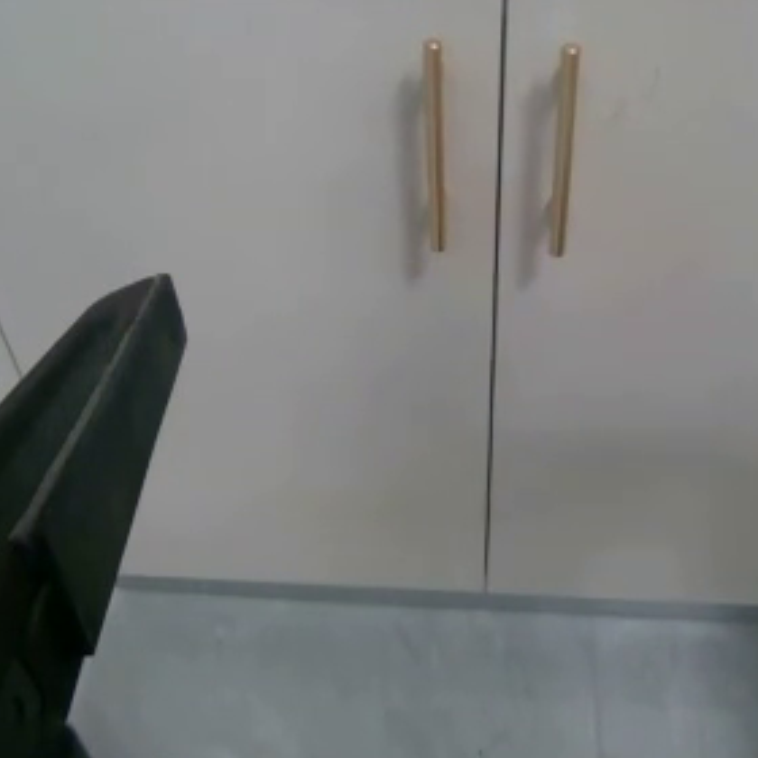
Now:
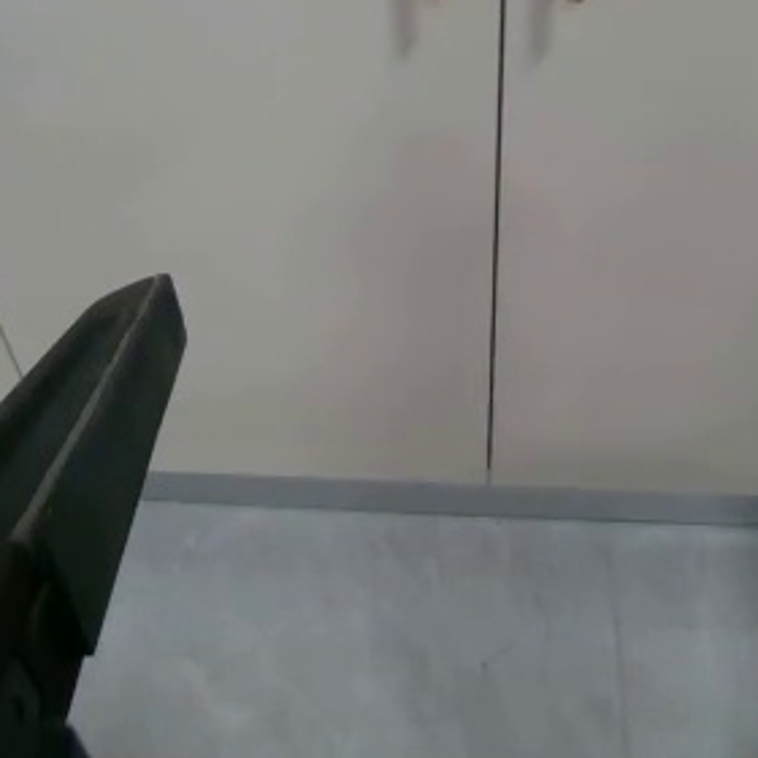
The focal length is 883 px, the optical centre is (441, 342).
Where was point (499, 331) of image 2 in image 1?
[493, 478]
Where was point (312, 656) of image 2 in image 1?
[330, 743]
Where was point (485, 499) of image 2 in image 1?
[482, 602]
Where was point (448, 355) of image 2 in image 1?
[449, 495]
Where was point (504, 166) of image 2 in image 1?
[497, 359]
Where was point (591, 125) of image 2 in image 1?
[570, 331]
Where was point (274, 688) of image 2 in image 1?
out of view
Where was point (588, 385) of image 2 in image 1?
[571, 519]
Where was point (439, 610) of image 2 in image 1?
[441, 699]
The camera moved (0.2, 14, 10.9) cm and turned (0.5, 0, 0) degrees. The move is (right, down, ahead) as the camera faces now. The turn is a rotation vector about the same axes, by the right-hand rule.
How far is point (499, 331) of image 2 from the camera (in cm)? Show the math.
Same point in image 1: (493, 478)
Lens distortion: small
Without the rotation = (493, 478) rotated by (-0.5, 0, 0) degrees = (493, 486)
Shift in y = 486 - 331 = 155 px
Pixels from centre = 486 - 342 = 144 px
Depth = (focal length × move down - pixels from centre × move ahead) / shift = (883 × 14 - 144 × 10.9) / 155 = (12362 - 1569.6) / 155 = 10792.4 / 155 = 69.6 cm
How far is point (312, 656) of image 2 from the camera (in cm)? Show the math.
Same point in image 1: (330, 743)
Lens distortion: small
Without the rotation = (330, 743) rotated by (-0.5, 0, 0) degrees = (330, 752)
Shift in y = 752 - 656 = 96 px
Pixels from centre = 752 - 342 = 410 px
Depth = (focal length × move down - pixels from centre × move ahead) / shift = (883 × 14 - 410 × 10.9) / 96 = (12362 - 4469) / 96 = 7893 / 96 = 82.2 cm
